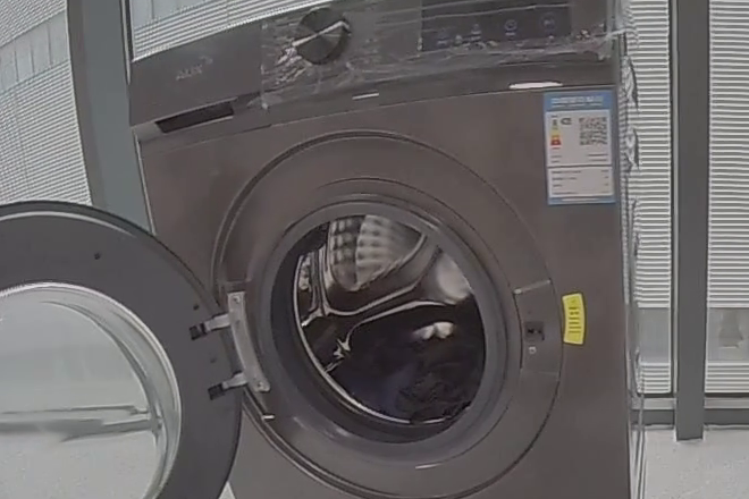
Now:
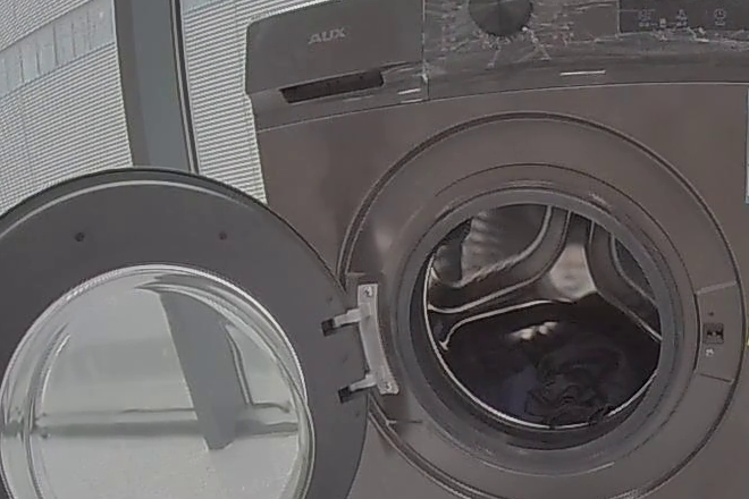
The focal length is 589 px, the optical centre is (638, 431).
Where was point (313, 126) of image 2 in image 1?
[181, 152]
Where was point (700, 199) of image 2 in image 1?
[508, 202]
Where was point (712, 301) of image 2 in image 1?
[529, 299]
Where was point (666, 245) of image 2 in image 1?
[483, 248]
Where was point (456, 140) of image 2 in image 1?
[296, 160]
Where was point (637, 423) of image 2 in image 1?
[474, 418]
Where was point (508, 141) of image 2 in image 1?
[338, 158]
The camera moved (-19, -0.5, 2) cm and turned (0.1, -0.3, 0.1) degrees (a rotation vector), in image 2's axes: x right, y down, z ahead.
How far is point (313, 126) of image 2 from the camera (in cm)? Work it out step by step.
In image 1: (181, 152)
Lens distortion: too large to triangulate
Depth ≈ 52.3 cm
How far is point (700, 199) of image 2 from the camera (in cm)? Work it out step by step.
In image 1: (508, 202)
Lens distortion: too large to triangulate
Depth ≈ 54.9 cm
